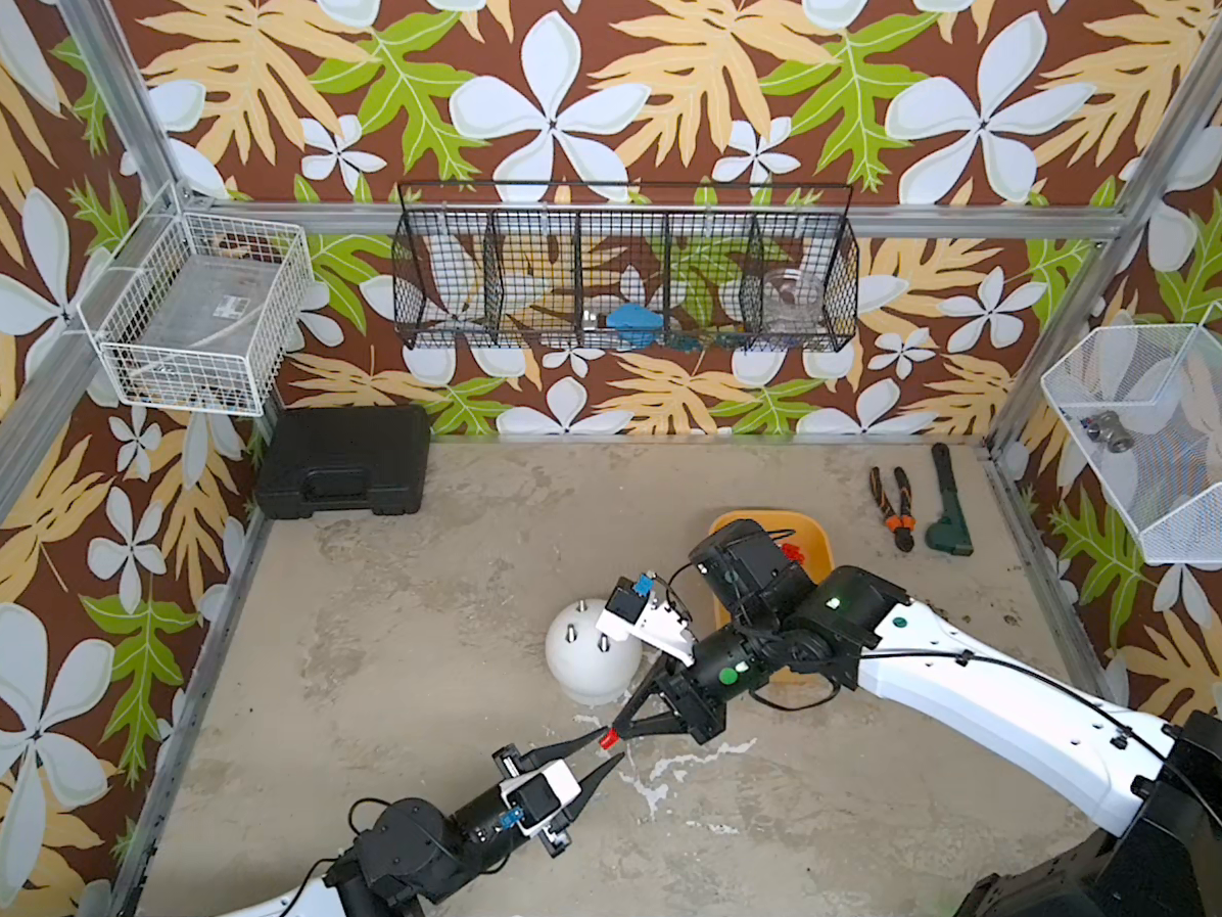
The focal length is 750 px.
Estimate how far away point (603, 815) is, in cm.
86.1
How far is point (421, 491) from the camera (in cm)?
115.0
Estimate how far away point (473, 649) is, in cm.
99.2
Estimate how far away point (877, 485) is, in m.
1.145
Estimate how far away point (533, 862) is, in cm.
82.6
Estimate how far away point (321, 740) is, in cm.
91.6
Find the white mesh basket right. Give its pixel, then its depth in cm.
(1144, 403), 91.6 cm
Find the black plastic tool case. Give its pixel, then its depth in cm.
(353, 459), 120.6 cm
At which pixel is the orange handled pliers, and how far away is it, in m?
(902, 524), 1.107 m
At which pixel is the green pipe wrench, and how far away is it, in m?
(950, 533), 1.102 m
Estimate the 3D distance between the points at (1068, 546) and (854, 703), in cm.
44.2
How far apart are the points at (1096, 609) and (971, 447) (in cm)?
33.3
